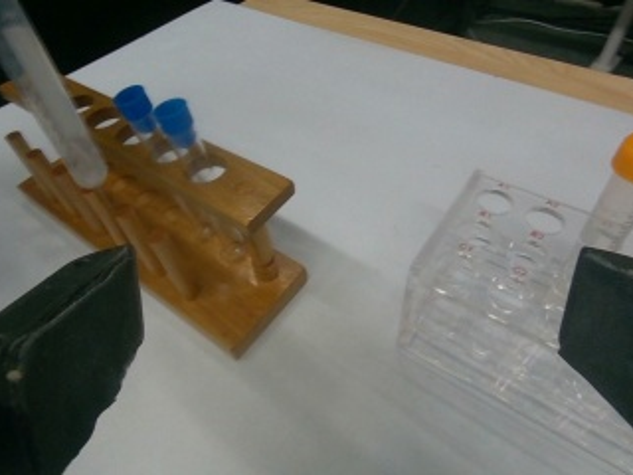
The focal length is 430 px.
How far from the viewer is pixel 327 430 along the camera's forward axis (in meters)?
0.216

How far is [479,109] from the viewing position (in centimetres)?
38.3

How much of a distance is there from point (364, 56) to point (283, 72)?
89 mm

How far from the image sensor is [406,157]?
1.141 feet

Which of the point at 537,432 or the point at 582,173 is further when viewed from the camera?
the point at 582,173

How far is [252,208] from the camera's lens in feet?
0.661

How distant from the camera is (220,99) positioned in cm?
42.3

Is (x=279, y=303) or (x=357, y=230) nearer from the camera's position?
(x=279, y=303)

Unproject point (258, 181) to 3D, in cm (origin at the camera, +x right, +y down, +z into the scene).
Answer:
(-2.9, -2.8, 21.4)

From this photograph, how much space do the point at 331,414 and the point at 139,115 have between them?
17.8cm

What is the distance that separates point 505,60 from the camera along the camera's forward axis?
1.553 feet

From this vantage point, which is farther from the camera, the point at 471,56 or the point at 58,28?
the point at 58,28

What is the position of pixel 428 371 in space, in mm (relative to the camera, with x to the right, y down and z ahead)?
(60, 72, 233)

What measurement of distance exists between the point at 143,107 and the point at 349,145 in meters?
0.193

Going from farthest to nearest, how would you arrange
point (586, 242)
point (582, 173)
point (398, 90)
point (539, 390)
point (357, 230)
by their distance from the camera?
point (398, 90), point (582, 173), point (357, 230), point (539, 390), point (586, 242)

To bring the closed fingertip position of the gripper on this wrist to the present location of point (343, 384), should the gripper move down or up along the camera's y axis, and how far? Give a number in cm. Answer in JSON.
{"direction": "down", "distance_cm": 7.3}

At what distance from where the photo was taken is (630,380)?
0.071 meters

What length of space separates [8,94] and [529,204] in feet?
1.124

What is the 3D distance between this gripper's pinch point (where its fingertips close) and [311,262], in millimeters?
174

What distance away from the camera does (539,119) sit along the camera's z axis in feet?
1.210

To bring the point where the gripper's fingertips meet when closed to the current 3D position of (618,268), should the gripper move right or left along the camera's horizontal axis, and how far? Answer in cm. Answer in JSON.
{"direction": "right", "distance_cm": 4.4}

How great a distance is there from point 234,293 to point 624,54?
1850 mm

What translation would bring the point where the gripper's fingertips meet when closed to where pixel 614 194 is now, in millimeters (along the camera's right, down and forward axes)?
(112, -23, 60)

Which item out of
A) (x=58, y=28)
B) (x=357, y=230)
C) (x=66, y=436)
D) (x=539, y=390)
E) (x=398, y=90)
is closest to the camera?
(x=66, y=436)

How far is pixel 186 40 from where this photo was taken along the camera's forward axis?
51.7 cm

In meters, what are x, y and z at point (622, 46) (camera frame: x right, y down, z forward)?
(1.094, -0.685, 1.556)

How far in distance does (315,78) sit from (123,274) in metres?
0.401
